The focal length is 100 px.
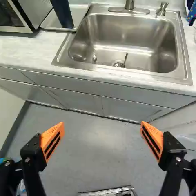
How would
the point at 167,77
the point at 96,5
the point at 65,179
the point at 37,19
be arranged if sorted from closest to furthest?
the point at 167,77 → the point at 37,19 → the point at 96,5 → the point at 65,179

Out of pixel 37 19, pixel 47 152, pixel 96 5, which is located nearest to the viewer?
pixel 47 152

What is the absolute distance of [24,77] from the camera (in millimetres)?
606

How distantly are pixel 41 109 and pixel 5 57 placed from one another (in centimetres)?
86.9

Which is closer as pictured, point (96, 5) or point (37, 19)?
point (37, 19)

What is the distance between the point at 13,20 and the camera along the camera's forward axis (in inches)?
19.29

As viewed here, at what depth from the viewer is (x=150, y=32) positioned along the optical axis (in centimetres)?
62.6

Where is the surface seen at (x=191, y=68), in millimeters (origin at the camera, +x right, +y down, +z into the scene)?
(402, -125, 401)

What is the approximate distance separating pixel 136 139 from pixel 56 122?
95.7 centimetres

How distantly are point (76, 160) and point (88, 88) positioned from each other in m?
0.878

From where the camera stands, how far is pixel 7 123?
109.5 cm

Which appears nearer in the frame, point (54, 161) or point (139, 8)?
point (139, 8)

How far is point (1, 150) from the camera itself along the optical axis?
42.21 inches

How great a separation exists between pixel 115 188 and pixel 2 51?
136.9 cm

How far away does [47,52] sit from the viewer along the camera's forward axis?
513mm

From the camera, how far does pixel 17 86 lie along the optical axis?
78.6 centimetres

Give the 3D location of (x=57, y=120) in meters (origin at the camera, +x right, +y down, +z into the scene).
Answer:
(-0.491, 0.280, 1.206)

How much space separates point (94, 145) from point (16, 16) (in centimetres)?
113.5

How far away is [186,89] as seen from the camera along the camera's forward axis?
37.0cm

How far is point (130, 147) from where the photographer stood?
102.7 centimetres

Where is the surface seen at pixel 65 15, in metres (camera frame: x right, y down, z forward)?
(-0.165, -0.413, 0.507)

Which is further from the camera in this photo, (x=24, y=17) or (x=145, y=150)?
(x=145, y=150)

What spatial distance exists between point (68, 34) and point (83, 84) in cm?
30.1
